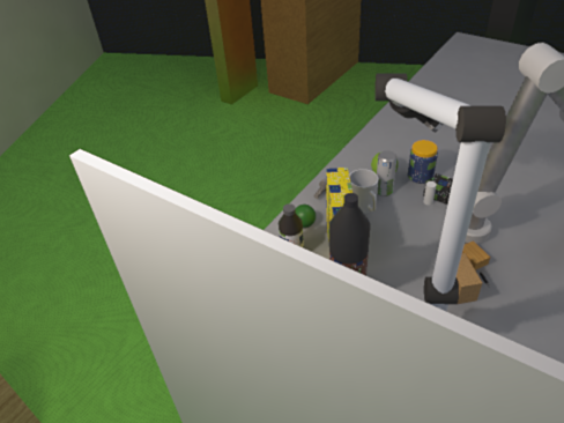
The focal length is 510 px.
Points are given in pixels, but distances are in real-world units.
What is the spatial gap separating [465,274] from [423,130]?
0.72 m

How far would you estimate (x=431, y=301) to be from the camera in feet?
3.32

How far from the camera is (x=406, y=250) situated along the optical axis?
1.33 m

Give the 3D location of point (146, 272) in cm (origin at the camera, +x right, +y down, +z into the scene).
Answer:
(-24.6, 11.1, 92.9)

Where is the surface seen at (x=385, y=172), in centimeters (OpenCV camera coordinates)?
(29.7, -11.1, 143.8)

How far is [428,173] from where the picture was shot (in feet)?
4.93

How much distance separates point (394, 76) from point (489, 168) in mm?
375

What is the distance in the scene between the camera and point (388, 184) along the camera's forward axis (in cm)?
146.7

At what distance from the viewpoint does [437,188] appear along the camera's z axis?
1470 millimetres

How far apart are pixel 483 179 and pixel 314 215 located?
0.45 meters

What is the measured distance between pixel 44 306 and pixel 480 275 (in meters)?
2.08

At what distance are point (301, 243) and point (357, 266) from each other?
0.719 feet

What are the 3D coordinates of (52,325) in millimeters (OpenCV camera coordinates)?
(-1072, 534, 2405)

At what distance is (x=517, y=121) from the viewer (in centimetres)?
111.8

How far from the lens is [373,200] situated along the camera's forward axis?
138.4cm

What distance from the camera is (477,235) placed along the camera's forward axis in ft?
4.31

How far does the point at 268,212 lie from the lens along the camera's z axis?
9.519 feet

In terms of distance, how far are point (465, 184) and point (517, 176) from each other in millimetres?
832
